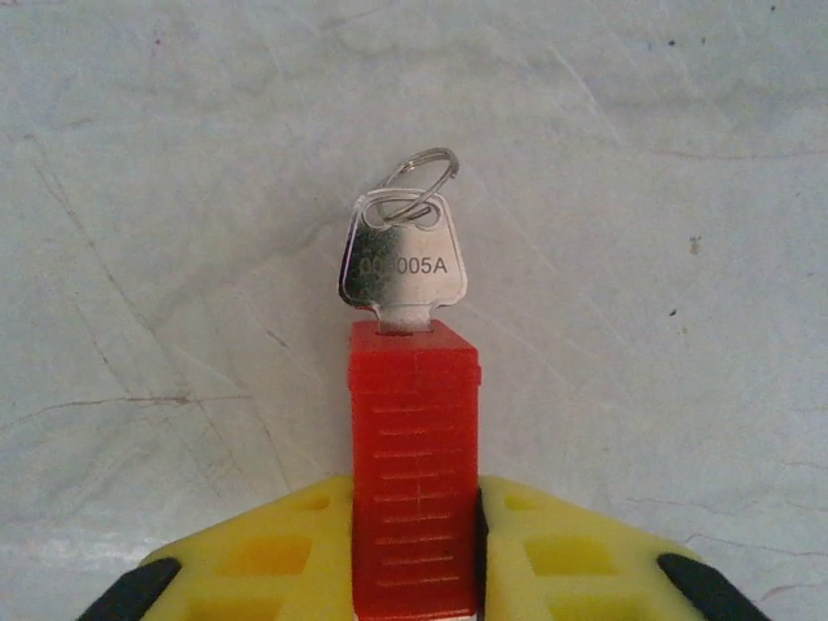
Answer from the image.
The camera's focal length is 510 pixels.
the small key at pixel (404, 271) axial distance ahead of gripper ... 2 cm.
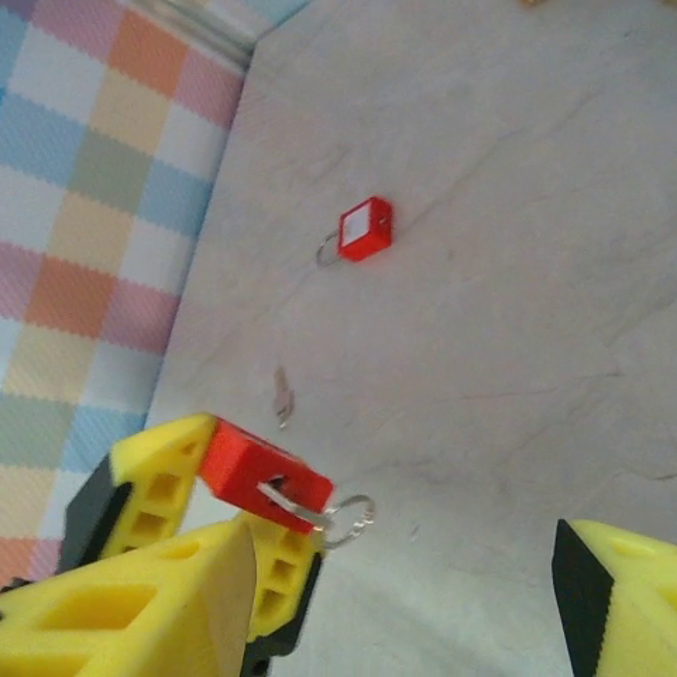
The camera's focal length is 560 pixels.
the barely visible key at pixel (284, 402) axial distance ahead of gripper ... 35 cm.
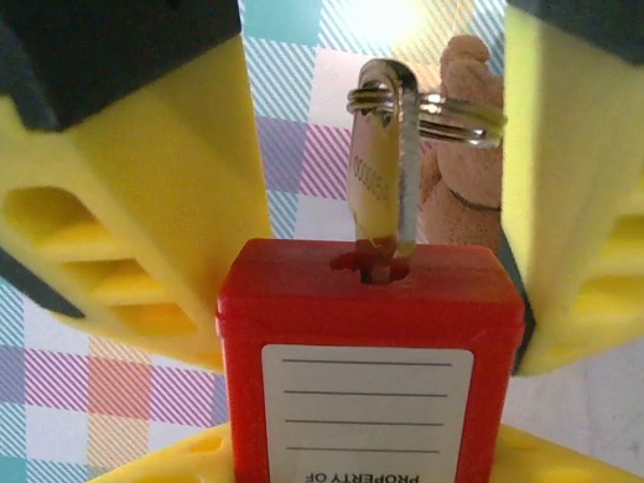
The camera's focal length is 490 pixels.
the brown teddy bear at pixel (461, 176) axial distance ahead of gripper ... 37 cm.
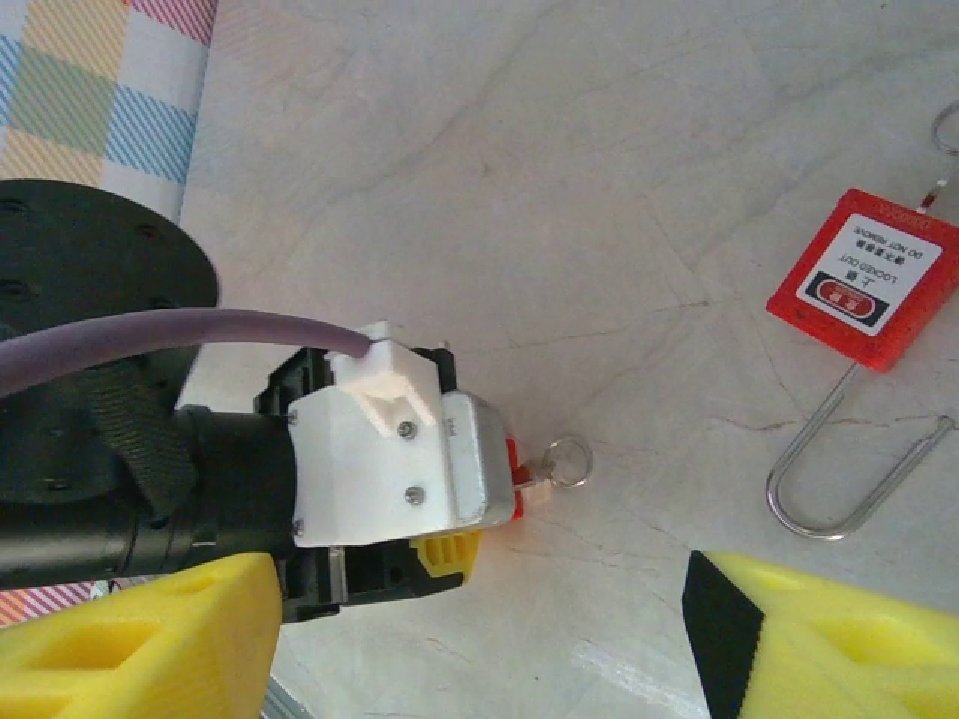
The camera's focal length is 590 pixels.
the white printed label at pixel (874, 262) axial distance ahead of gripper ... 10 cm.
